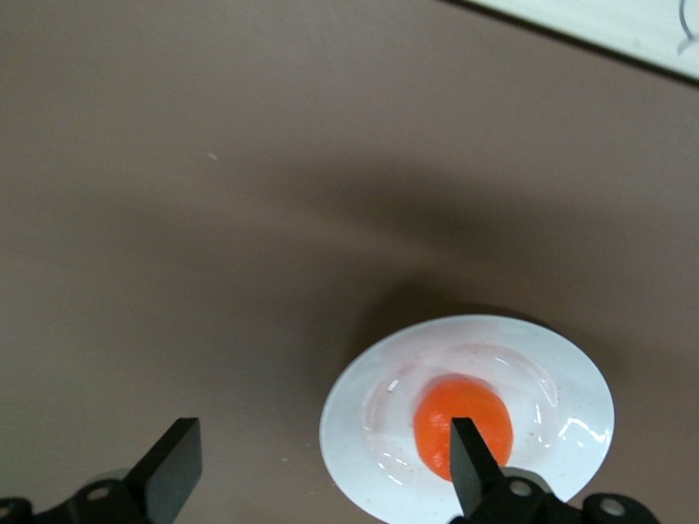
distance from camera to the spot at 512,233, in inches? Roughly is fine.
It's 12 in away.
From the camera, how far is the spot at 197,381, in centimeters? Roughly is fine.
35 cm, roughly.
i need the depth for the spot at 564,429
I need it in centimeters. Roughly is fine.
It's about 35 cm away.
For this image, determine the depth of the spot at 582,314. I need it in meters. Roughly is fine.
I'd say 0.32 m.
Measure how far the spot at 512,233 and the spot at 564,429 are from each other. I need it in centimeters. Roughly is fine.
They're about 18 cm apart.
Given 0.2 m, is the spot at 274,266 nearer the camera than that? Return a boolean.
false
